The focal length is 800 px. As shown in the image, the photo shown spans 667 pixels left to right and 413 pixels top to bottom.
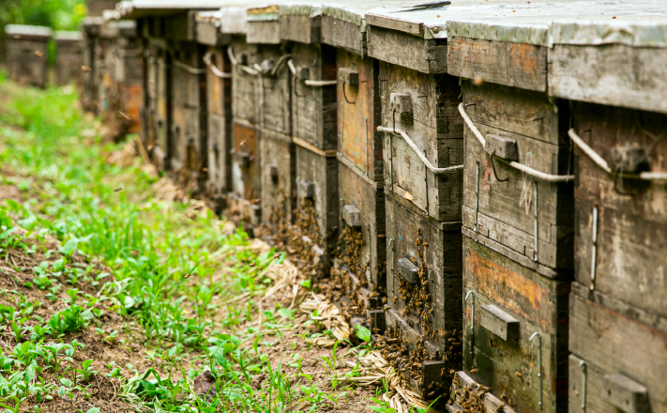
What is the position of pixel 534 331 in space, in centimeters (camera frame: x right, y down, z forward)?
(77, 48, 308)

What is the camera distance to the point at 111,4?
1871 centimetres

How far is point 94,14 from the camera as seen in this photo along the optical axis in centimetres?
1863

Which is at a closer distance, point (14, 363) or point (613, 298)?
point (613, 298)

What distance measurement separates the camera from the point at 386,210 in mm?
4557

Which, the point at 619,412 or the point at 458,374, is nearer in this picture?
the point at 619,412

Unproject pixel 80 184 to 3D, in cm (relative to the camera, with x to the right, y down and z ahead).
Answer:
(-301, -26, 945)

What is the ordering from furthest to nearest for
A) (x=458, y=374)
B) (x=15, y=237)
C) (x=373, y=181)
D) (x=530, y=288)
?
(x=15, y=237)
(x=373, y=181)
(x=458, y=374)
(x=530, y=288)

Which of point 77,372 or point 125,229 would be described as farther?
point 125,229

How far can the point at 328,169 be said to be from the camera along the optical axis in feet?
17.9

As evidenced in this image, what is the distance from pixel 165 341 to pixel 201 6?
14.3ft

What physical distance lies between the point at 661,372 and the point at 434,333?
156 centimetres

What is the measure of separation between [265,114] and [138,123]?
279 inches

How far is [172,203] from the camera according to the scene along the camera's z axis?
8.80 meters

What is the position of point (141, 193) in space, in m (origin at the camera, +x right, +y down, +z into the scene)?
(-2.30, -0.15, 9.55)

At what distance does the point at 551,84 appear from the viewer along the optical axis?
2753 millimetres

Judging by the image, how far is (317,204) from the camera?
18.7 feet

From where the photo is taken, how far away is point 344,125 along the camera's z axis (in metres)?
5.16

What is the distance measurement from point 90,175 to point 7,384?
6.75 metres

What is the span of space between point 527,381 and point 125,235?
4534 millimetres

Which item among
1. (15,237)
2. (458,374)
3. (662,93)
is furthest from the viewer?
(15,237)

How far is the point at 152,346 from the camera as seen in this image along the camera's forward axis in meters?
4.97

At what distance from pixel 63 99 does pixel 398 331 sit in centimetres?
1603
